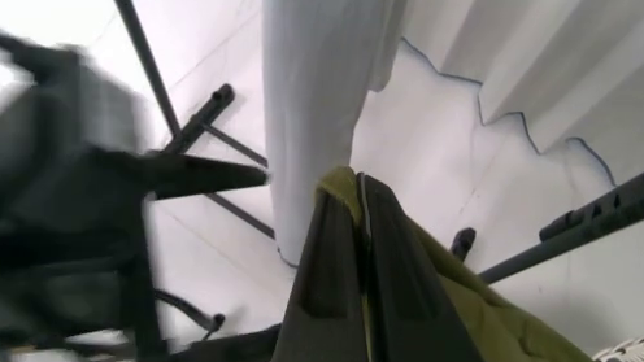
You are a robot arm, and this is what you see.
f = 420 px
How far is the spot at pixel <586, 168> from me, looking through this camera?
approximately 1171 mm
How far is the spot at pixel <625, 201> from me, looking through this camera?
approximately 437 mm
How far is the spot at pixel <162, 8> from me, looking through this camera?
approximately 1259 mm
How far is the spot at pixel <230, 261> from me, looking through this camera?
approximately 961 mm
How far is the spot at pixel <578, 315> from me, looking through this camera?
approximately 994 mm
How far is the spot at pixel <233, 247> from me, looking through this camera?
approximately 977 mm
